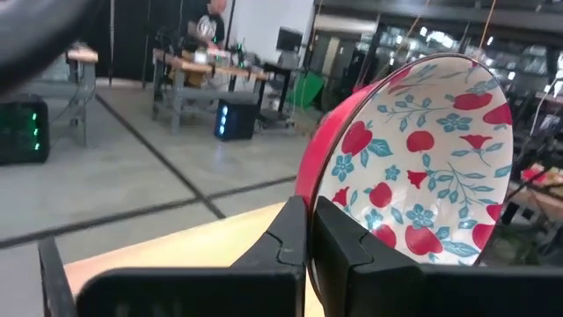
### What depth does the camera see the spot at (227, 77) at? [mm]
3883 millimeters or so.

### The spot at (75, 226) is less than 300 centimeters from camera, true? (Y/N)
Y

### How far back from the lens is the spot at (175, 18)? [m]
I'd estimate 3.688 meters.

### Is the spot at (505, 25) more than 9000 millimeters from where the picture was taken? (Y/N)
N

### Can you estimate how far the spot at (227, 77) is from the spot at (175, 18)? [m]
Around 0.993 meters, point to point.

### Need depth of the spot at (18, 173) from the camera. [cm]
It's 206.7 centimeters away.

